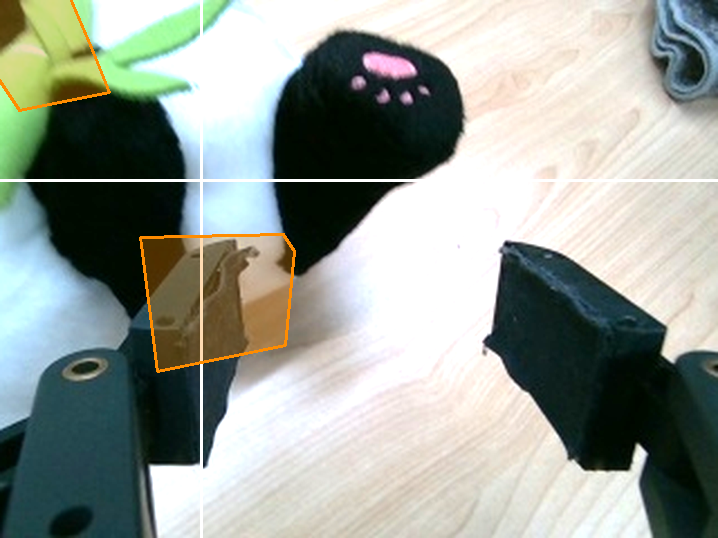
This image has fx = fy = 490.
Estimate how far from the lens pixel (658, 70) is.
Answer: about 33.9 cm
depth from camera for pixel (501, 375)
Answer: about 21.9 cm
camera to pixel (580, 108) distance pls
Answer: about 30.9 cm
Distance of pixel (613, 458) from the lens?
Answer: about 7.7 cm
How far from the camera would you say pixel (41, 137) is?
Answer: about 11.6 cm
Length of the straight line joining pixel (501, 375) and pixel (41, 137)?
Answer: about 19.2 cm
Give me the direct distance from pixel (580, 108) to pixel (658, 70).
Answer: about 7.8 cm
